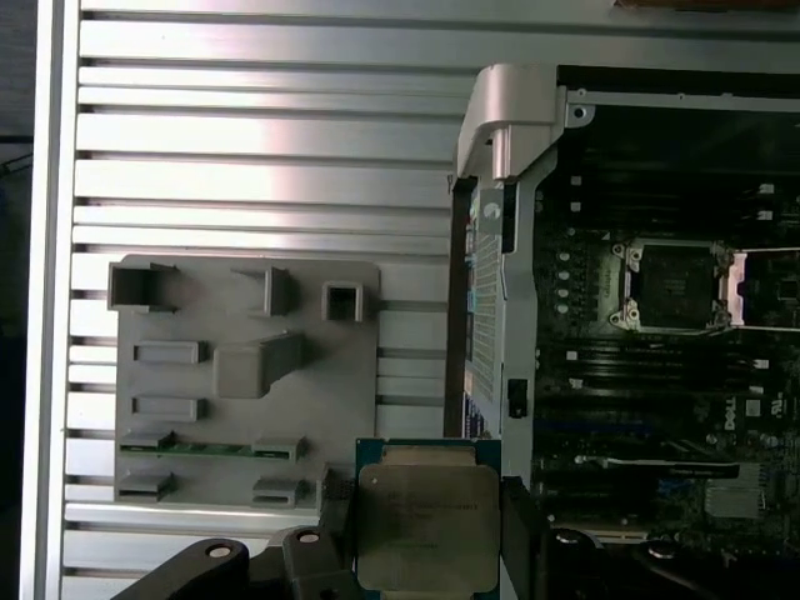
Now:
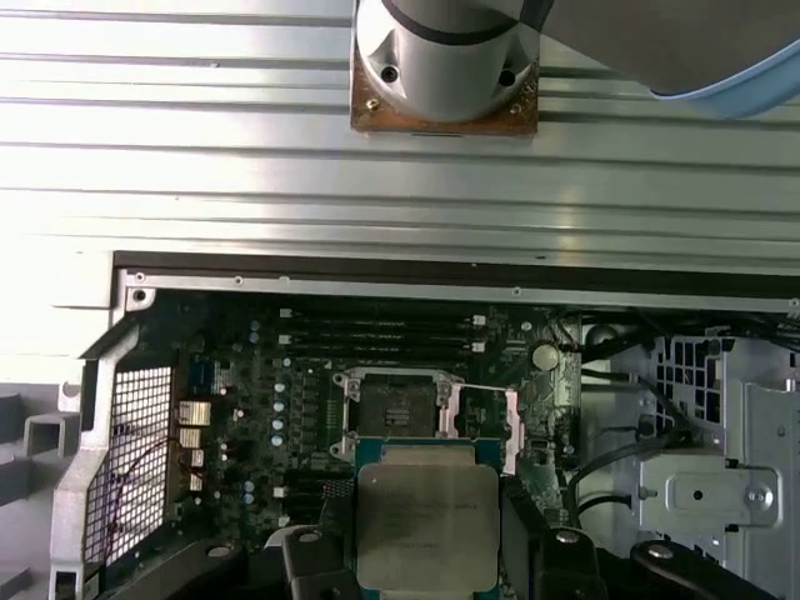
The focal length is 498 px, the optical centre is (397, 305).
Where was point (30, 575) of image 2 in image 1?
[307, 442]
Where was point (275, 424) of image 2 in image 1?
[560, 292]
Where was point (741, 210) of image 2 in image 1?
out of view
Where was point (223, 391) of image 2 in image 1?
hidden
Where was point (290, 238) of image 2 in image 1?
hidden
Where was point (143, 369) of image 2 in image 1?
hidden
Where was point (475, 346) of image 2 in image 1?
[762, 215]
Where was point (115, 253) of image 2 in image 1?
[558, 67]
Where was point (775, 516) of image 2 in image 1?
out of view
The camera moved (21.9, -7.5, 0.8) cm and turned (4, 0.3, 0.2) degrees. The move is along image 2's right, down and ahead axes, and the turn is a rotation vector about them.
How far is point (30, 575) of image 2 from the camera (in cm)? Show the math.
Same point in image 1: (307, 442)
Lens distortion: small
With the camera's turn undone = (307, 442) rotated by (-4, -0.3, -0.2) degrees = (303, 481)
Shift in x = 303 - 30 = 273 px
Pixels from centre = 303 - 397 = -94 px
Depth = (focal length * move right - pixels from centre * move ahead) / shift = (498 * 21.9 - (-94) * 0.8) / 273 = (10906.2 - (-75.2)) / 273 = 10981.4 / 273 = 40.2 cm
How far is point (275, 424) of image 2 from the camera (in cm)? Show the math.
Same point in image 1: (560, 292)
Lens distortion: small
With the camera's turn undone = (560, 292) rotated by (-4, -0.3, -0.2) degrees = (557, 326)
Shift in x = 557 - 275 = 282 px
Pixels from centre = 557 - 397 = 160 px
Depth = (focal length * move right - pixels from centre * move ahead) / shift = (498 * 21.9 - 160 * 0.8) / 282 = (10906.2 - 128) / 282 = 10778.2 / 282 = 38.2 cm
